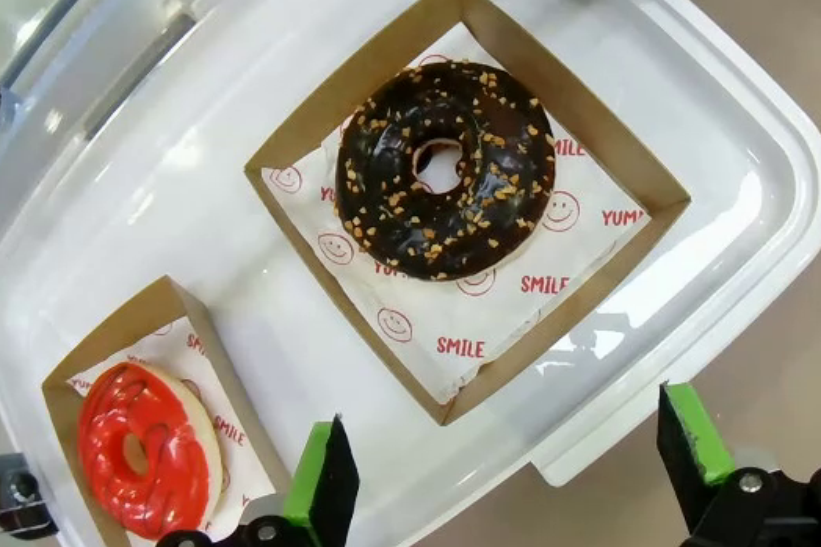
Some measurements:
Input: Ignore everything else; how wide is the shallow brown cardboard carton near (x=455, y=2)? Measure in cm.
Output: 13.7 cm.
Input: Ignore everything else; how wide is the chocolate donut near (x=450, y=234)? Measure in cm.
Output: 8.9 cm.
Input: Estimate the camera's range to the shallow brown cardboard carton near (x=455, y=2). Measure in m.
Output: 0.244 m.
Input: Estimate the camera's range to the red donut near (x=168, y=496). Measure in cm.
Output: 22.5 cm.
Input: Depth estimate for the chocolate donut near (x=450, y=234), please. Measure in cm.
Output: 21.2 cm.
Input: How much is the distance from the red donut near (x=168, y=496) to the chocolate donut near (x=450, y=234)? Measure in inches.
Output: 7.5 in.
